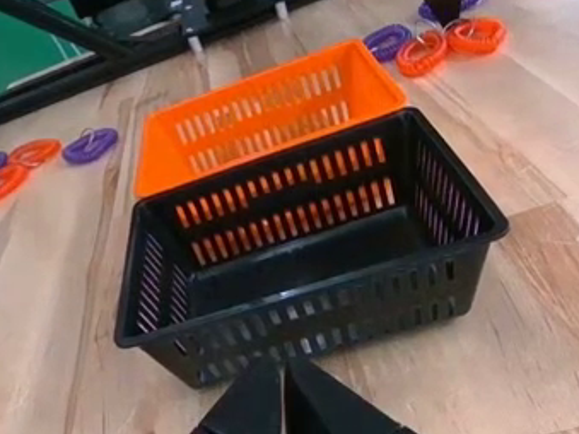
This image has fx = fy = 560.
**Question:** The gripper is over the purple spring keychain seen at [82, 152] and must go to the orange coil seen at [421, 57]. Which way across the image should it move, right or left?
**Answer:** right

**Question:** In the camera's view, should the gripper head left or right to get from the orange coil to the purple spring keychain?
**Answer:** left

